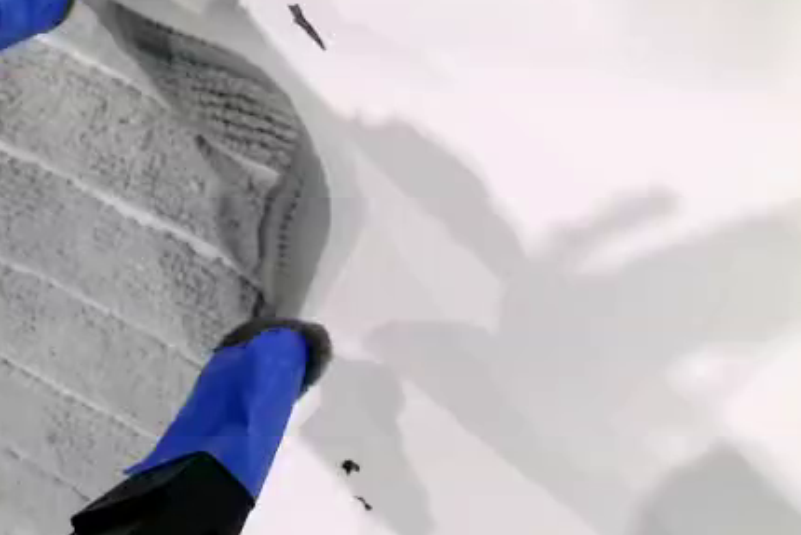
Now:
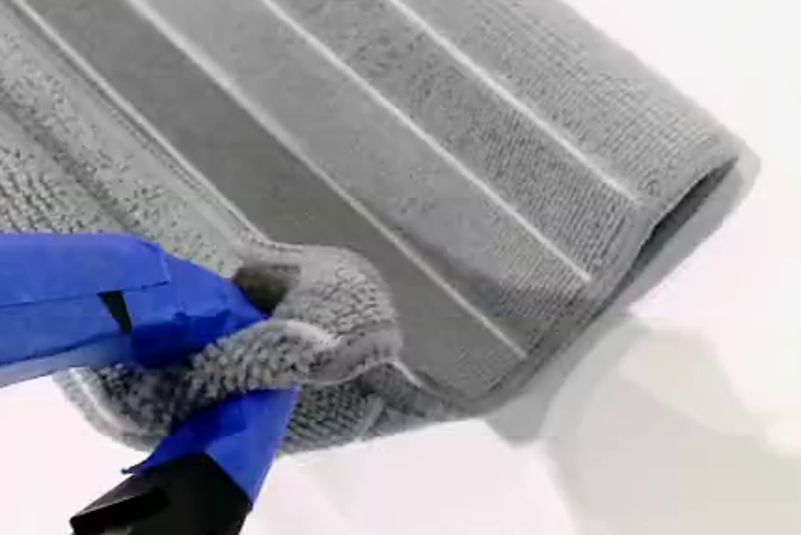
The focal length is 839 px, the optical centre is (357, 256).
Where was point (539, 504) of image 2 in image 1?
out of view
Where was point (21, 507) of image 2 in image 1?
out of view
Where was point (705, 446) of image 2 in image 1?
out of view
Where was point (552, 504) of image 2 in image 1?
out of view
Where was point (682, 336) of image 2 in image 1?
out of view
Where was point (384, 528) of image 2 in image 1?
out of view
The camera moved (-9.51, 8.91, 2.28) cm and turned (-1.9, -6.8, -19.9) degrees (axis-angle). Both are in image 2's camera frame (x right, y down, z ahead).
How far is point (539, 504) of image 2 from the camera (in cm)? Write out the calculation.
Same point in image 1: out of view, so can't triangulate
Depth by eye ≈ 20.5 cm
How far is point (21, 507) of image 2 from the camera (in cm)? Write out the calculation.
Same point in image 1: out of view, so can't triangulate
Depth by eye ≈ 34.1 cm
